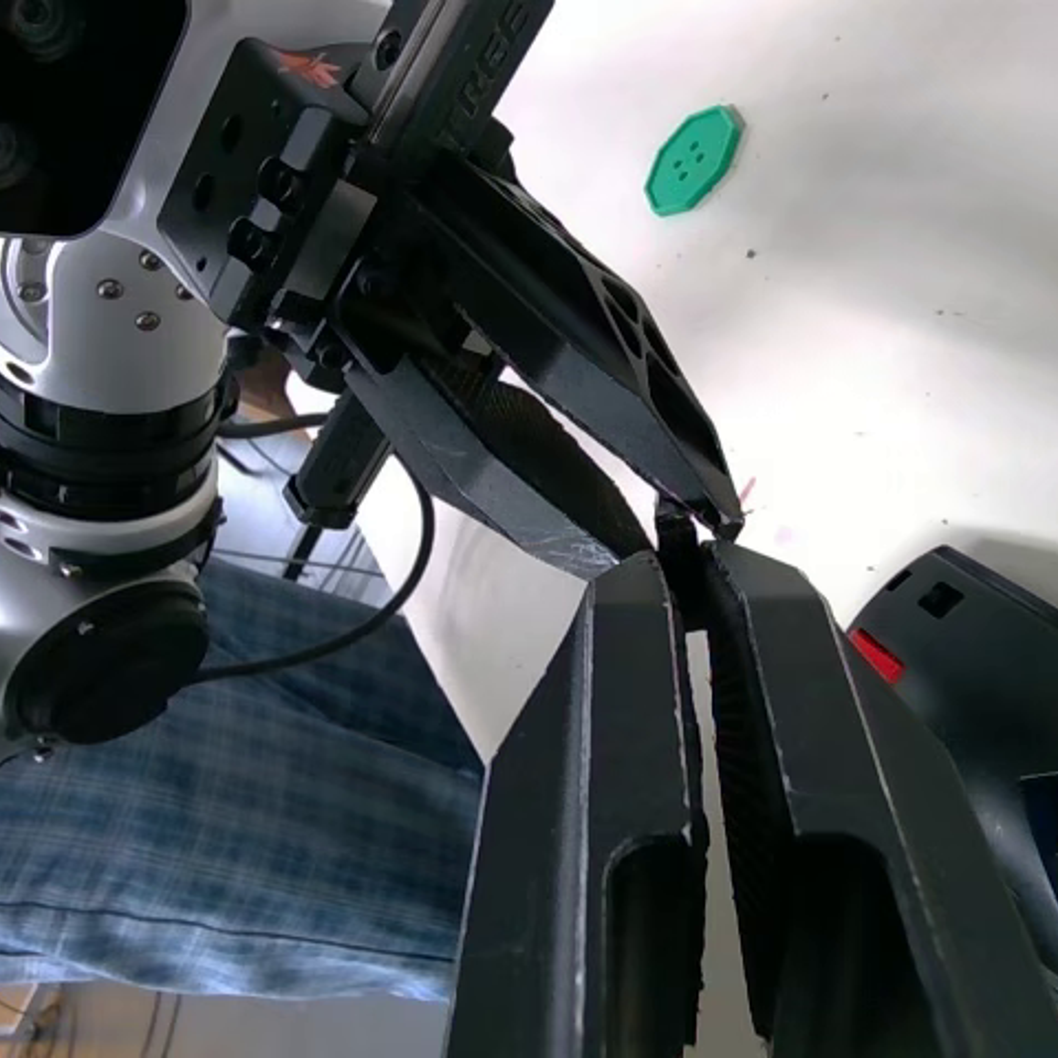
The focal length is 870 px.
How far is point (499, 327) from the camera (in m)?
0.12
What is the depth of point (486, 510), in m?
0.12
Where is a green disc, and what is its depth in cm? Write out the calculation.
Position in the image: (693, 164)
Opposite edges: (651, 202), (737, 116)
Span in the image = sqrt((737 - 651)**2 + (202 - 116)**2) = 122 px
True span ~ 4.6 cm
Distance from the camera = focal length * true span / span in the image = 870 * 4.6 / 122 = 32.8 cm
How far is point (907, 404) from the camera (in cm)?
23.0
